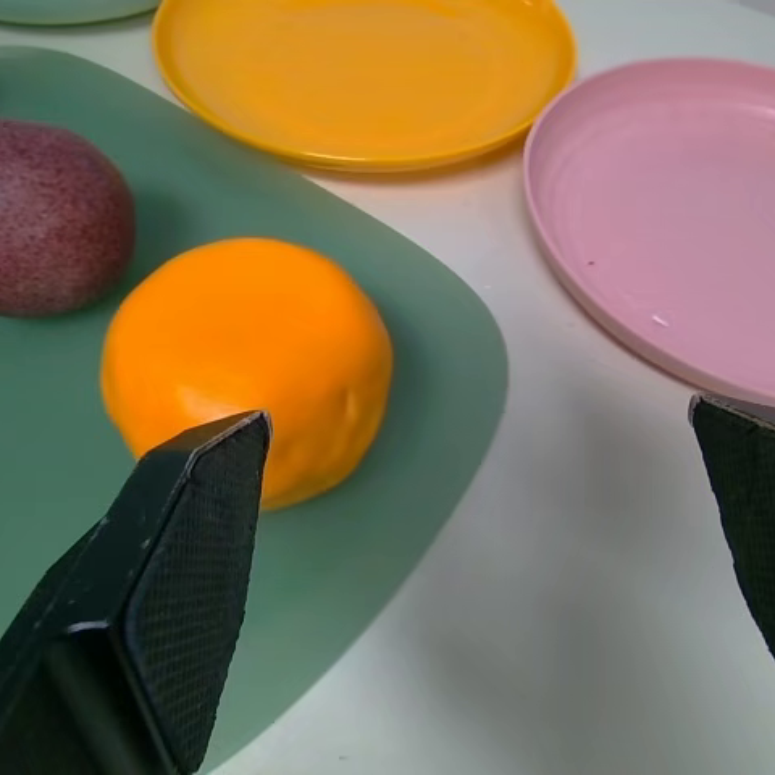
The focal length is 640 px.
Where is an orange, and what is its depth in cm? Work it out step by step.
Pixel: (247, 323)
Edges: (119, 311), (383, 416)
Size in pixels = √((383 − 119)² + (416 − 311)²) = 284 px
Physical size ≈ 7.0 cm
Distance = focal length × physical size ÷ size in pixels = 640 × 7.0 ÷ 284 = 15.8 cm
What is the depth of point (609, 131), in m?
0.296
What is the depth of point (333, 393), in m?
0.149
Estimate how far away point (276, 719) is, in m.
0.156
